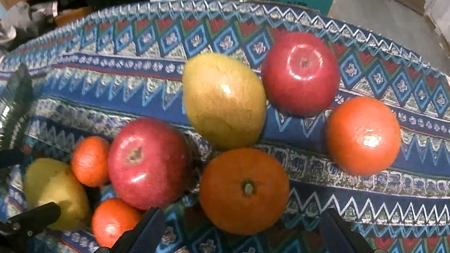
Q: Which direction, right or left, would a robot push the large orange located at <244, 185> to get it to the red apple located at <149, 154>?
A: left
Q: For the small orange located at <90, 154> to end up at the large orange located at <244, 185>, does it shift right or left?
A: right
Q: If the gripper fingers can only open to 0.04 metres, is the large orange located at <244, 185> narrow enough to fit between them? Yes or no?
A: No.
